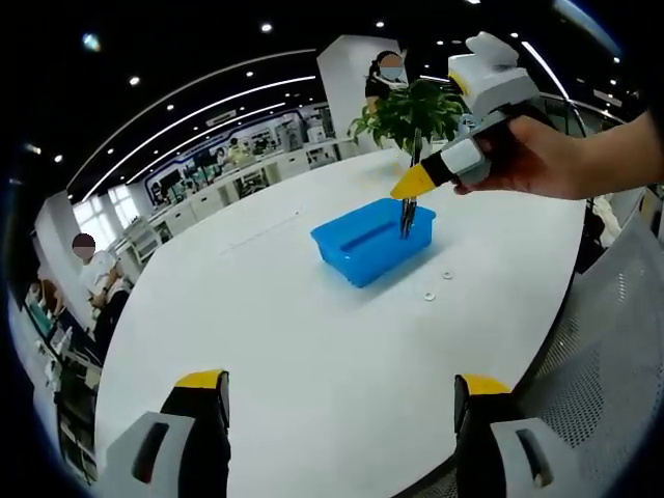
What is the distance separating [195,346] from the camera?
268mm

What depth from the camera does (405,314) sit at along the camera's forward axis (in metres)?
0.24

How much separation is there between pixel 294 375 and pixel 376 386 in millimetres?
88

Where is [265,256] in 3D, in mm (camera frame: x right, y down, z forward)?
(-162, -22, 430)

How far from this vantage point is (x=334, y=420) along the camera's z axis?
16.3cm

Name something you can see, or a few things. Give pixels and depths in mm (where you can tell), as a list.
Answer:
- potted plant (411, 110): 503 mm
- container (374, 241)

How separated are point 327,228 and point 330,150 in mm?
3854

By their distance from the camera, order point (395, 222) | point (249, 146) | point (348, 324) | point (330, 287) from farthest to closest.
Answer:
point (249, 146)
point (395, 222)
point (330, 287)
point (348, 324)

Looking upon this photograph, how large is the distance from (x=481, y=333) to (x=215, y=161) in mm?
5819

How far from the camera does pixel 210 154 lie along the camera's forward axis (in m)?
4.05

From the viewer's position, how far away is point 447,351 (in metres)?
0.19

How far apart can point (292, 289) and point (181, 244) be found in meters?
0.71

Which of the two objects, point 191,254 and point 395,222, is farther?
point 191,254

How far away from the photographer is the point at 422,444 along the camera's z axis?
4.98 inches

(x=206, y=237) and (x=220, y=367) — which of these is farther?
(x=206, y=237)

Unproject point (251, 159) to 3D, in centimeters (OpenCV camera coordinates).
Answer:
(-199.7, -235.1, 400.6)

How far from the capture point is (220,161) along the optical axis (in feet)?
13.93

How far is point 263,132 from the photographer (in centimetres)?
438.4
